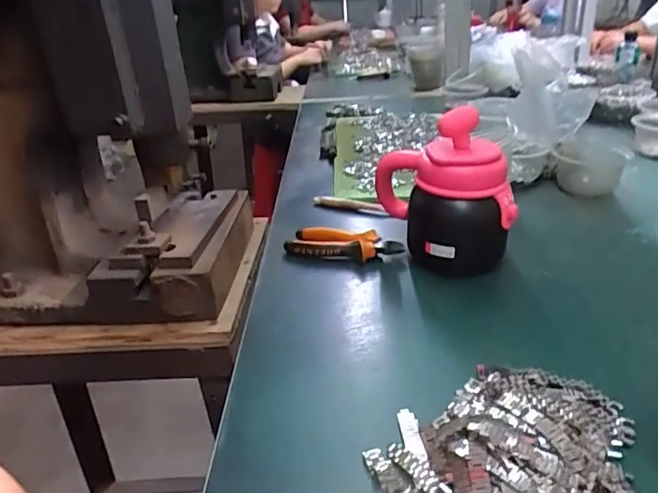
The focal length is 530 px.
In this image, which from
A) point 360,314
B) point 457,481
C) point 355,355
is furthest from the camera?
point 360,314

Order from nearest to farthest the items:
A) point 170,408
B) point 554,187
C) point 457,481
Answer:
point 457,481, point 554,187, point 170,408

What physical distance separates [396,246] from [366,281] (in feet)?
0.214

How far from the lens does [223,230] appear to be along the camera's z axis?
2.139 feet

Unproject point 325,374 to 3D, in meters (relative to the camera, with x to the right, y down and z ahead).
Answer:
(-0.003, 0.117, 0.480)

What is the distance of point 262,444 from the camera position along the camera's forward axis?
41.4cm

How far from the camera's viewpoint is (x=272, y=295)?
0.612 m

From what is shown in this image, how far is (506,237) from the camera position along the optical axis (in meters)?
0.606

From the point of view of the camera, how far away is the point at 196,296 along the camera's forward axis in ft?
1.807

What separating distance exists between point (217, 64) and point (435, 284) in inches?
44.50

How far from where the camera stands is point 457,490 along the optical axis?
0.345m

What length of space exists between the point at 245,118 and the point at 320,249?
120.3 centimetres

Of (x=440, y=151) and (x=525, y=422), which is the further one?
(x=440, y=151)

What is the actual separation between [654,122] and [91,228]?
3.104ft

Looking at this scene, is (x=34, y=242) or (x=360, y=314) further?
(x=34, y=242)

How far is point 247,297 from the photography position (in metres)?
0.648

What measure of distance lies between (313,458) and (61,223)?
1.292 feet

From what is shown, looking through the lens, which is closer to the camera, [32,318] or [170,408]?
[32,318]

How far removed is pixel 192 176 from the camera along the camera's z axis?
617 millimetres

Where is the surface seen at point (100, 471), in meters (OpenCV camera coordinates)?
(-0.478, 0.473, 1.117)

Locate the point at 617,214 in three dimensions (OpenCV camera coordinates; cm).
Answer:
(40.8, -4.5, 72.9)

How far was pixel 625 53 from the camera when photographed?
1.199m

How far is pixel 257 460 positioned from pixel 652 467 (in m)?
0.286
